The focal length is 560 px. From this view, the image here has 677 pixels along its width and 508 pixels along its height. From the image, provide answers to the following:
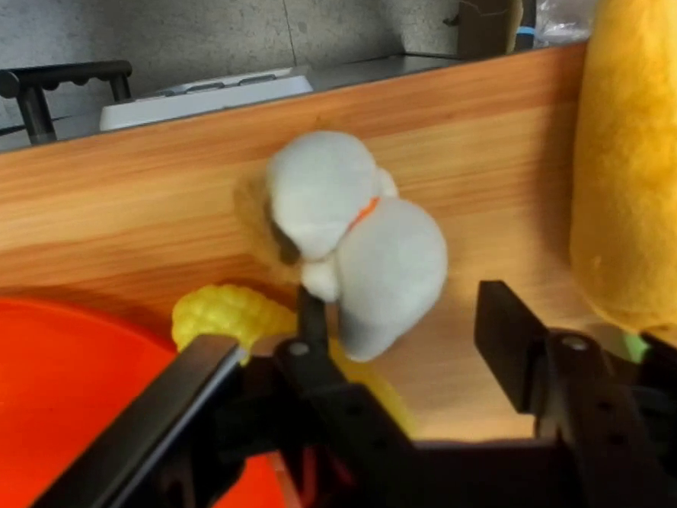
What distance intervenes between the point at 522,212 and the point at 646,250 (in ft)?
0.138

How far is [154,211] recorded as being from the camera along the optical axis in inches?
7.07

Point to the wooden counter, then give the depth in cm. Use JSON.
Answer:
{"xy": [147, 184], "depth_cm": 17.6}

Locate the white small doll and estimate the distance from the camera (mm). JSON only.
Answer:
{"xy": [394, 259], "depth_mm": 146}

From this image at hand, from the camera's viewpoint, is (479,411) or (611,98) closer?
(611,98)

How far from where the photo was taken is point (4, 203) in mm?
178

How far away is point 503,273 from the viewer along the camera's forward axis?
18.8cm

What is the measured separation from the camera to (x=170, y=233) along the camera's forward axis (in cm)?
18.2

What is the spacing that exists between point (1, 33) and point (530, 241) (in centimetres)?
78.0

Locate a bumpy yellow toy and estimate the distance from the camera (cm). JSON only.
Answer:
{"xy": [231, 313], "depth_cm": 16.3}

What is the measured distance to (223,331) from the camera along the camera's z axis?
164 millimetres

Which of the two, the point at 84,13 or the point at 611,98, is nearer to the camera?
the point at 611,98

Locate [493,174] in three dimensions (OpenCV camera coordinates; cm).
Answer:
(4.8, -2.5, 17.6)

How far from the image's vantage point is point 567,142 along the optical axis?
0.172m

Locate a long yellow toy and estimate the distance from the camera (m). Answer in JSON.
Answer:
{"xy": [649, 187], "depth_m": 0.141}

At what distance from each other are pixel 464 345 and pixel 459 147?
70 millimetres

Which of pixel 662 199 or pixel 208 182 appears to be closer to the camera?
pixel 662 199

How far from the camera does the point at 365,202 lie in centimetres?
14.9

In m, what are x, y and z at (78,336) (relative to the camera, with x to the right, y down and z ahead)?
(-0.091, 0.029, 0.192)

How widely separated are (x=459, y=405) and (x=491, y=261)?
2.26 inches

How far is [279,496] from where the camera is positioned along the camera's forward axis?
0.211m
